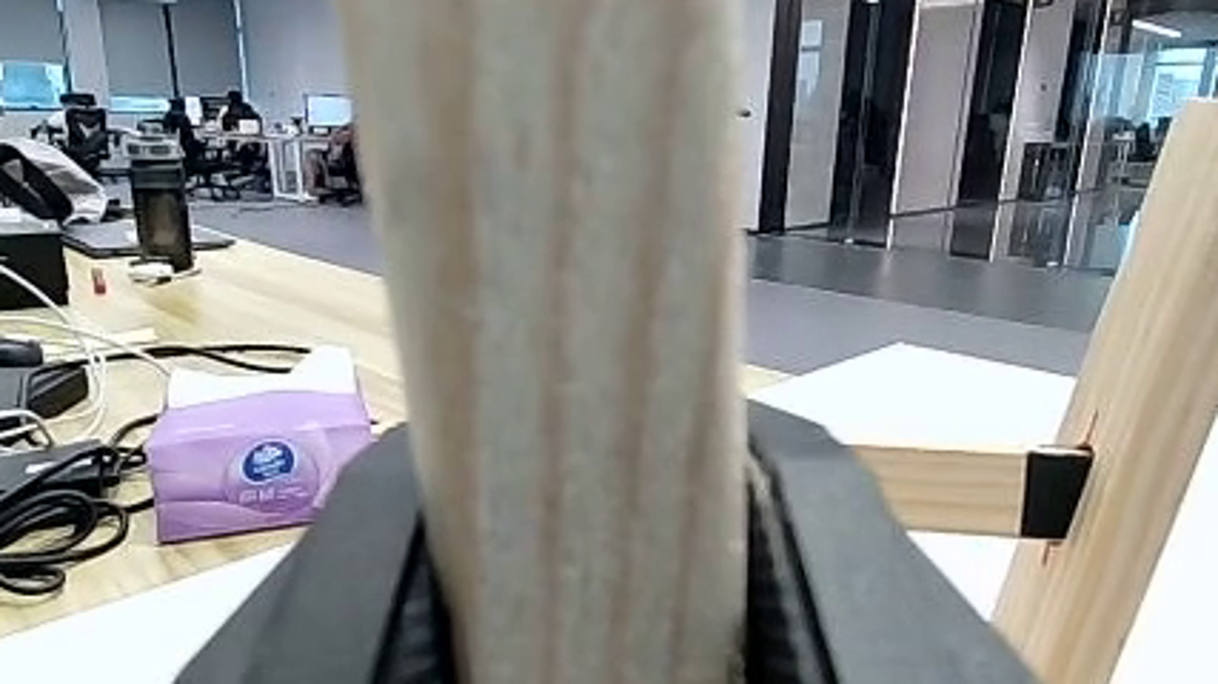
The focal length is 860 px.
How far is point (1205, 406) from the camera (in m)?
0.183
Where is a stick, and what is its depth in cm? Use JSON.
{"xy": [537, 47], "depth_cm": 5.5}
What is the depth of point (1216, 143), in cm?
16.8
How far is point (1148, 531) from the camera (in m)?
0.192
